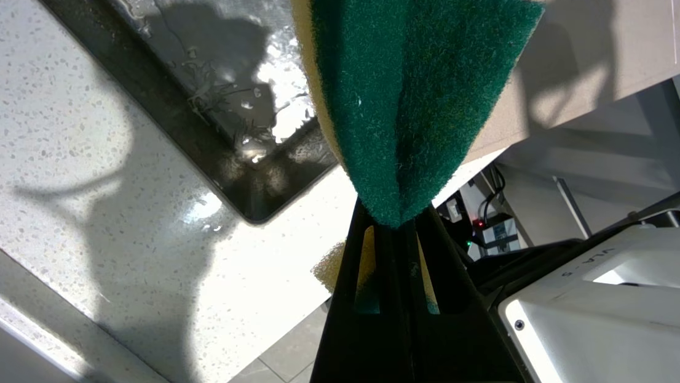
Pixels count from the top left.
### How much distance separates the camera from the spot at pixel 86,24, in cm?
48.2 cm

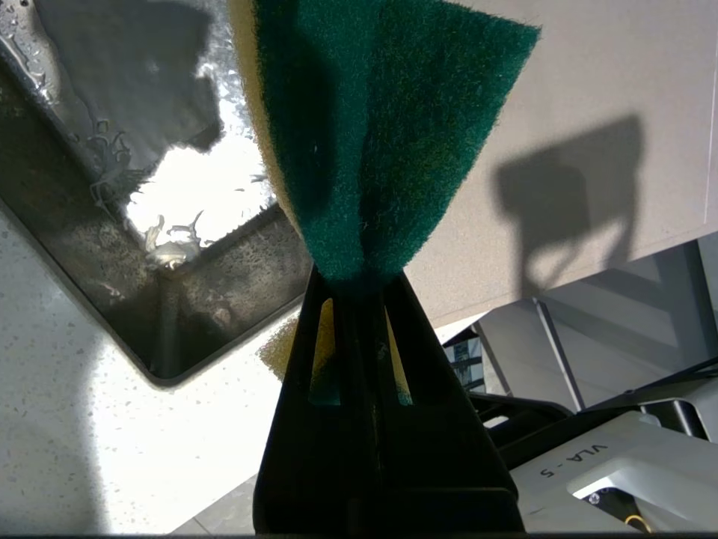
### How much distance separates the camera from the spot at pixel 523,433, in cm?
53.4 cm

